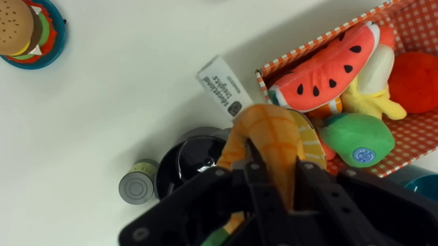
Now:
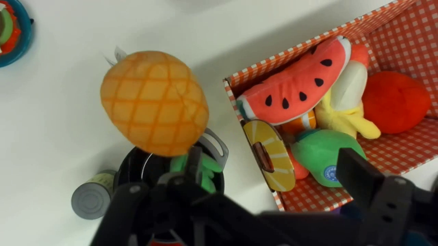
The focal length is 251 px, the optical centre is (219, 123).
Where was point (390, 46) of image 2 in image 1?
[416, 26]
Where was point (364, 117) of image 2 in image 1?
[390, 98]
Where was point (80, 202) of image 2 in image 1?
[126, 189]
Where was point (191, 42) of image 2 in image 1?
[217, 33]
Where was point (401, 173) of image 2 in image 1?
[427, 152]
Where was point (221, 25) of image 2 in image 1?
[245, 13]
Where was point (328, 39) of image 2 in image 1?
[357, 25]
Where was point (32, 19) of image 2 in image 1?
[65, 20]
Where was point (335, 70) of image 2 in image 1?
[364, 56]
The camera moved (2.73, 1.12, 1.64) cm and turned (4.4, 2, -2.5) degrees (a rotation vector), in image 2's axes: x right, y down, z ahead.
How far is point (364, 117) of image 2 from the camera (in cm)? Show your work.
In image 1: (390, 98)
Lens distortion: small
Corrected for the turn = (390, 98) rotated by (-4.4, -2, 2.5) degrees = (377, 125)
Shift in x = 377 - 364 = 13 px
Pixels from centre = 377 - 219 = 158 px
Depth = (focal length * move right - pixels from centre * move ahead) / shift = (251 * 2.73 - 158 * 1.64) / 13 = (685.23 - 259.12) / 13 = 426.11 / 13 = 32.8 cm
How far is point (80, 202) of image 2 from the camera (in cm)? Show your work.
In image 1: (126, 189)
Lens distortion: small
Corrected for the turn = (126, 189) rotated by (-4.4, -2, 2.5) degrees = (110, 207)
Shift in x = 110 - 80 = 30 px
Pixels from centre = 110 - 219 = -109 px
Depth = (focal length * move right - pixels from centre * move ahead) / shift = (251 * 2.73 - (-109) * 1.64) / 30 = (685.23 - (-178.76)) / 30 = 863.99 / 30 = 28.8 cm
